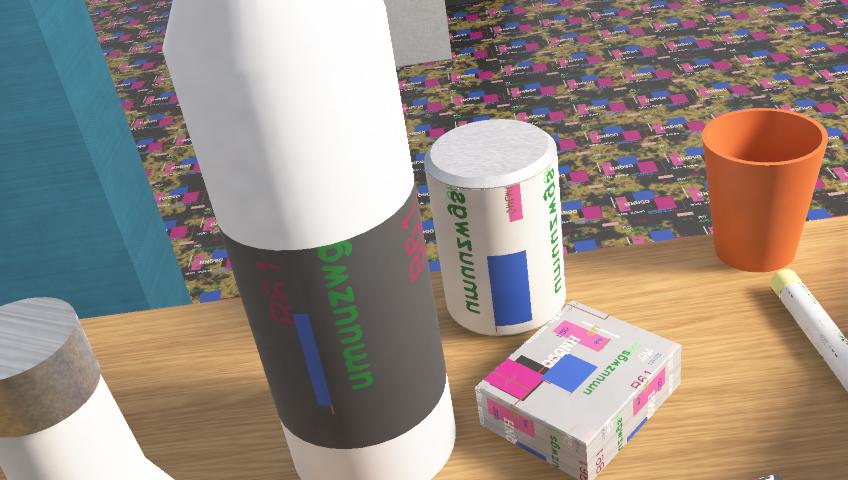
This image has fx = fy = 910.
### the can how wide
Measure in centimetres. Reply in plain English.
To grasp the can, the gripper must open about 7 cm.

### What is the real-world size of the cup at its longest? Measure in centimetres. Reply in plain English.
The estimated length of the cup is 10 cm.

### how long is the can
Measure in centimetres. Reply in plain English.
The estimate for the length of the can is 12 cm.

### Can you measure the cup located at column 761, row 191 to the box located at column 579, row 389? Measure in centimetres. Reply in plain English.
From the cup located at column 761, row 191 to the box located at column 579, row 389 it is 16 cm.

